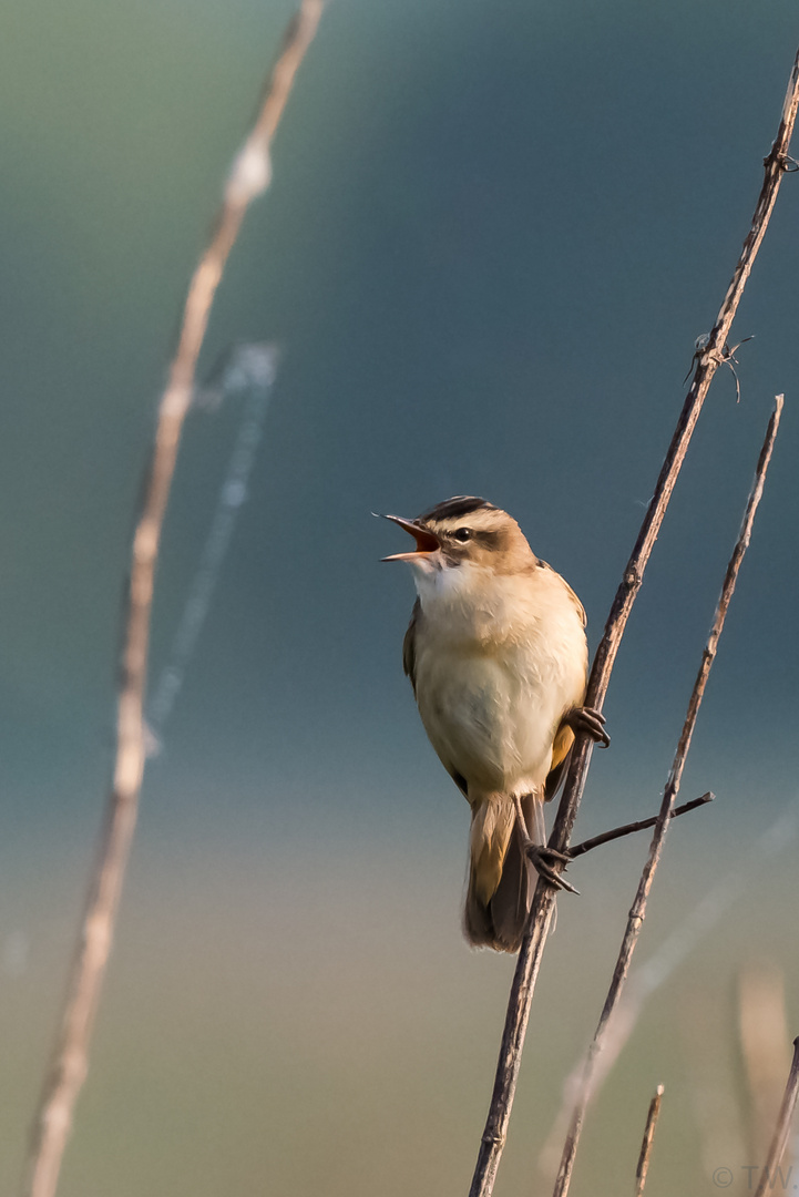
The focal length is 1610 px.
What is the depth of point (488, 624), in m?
0.384
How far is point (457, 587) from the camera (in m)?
0.384
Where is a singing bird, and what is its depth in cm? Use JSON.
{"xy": [495, 693], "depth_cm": 38.6}
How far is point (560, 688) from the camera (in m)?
0.382
